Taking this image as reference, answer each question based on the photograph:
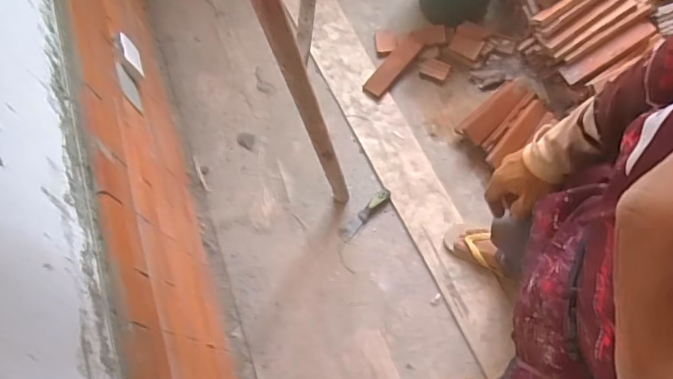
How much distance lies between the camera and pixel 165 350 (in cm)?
90.9

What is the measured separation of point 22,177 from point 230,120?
33.37 inches

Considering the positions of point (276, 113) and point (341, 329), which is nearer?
point (341, 329)

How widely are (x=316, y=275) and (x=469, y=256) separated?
1.336ft

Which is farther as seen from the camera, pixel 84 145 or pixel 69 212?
pixel 84 145

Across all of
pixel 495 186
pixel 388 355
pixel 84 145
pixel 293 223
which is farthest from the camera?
pixel 293 223

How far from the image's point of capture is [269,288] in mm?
1372

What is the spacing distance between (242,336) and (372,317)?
1.116 feet

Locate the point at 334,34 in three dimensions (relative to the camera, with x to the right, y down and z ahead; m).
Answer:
(-0.003, -0.471, 1.612)

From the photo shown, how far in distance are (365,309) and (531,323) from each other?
0.849 m

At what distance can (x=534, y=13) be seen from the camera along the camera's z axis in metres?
1.425

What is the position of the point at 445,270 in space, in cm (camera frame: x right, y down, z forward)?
(28.7, 21.5, 134.0)

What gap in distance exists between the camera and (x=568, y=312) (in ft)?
1.386

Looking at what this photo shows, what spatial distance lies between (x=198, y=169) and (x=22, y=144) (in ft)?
2.455

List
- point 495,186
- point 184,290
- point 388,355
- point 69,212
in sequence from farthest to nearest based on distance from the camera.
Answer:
point 388,355 → point 184,290 → point 69,212 → point 495,186

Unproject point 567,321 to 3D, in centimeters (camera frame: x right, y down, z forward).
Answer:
(19.6, 11.2, 42.3)

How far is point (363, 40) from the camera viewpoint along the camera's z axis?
1.625 m

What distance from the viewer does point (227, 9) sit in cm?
165.9

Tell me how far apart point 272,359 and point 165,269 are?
395 millimetres

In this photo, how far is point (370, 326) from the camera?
1292 mm

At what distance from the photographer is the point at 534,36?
1439mm

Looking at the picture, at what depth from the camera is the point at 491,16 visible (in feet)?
5.218

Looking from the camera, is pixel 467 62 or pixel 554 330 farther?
pixel 467 62
